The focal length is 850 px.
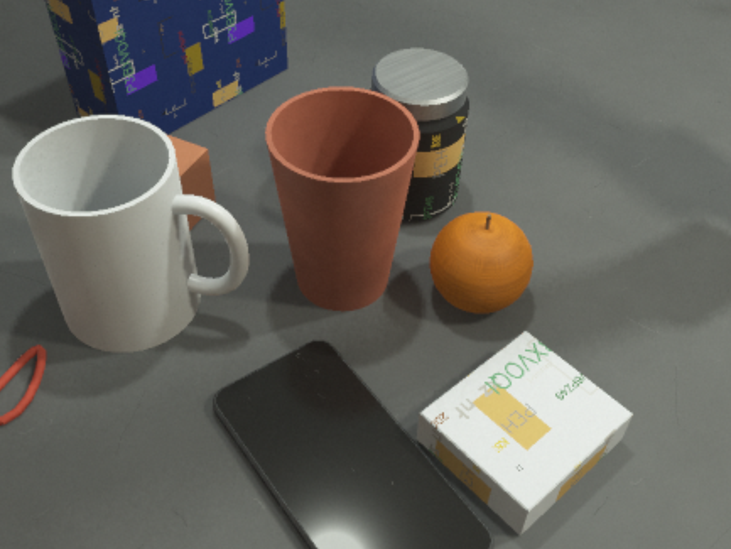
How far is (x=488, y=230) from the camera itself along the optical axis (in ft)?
1.576

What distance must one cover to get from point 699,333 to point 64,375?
36.9cm

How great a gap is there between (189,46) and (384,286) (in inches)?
8.84

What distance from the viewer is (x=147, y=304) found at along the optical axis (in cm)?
46.5

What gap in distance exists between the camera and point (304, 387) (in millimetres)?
463

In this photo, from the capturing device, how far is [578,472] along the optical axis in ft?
1.385

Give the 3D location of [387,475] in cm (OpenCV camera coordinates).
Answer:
(1.1, 10.1, 42.7)

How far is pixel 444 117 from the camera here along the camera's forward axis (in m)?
0.506

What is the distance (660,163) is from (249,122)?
0.303m

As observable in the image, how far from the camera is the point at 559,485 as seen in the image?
410 millimetres

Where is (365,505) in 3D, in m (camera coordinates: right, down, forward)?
(0.000, 0.114, 0.415)

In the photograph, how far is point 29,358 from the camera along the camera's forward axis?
0.480 m

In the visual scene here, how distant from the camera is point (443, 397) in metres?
0.438
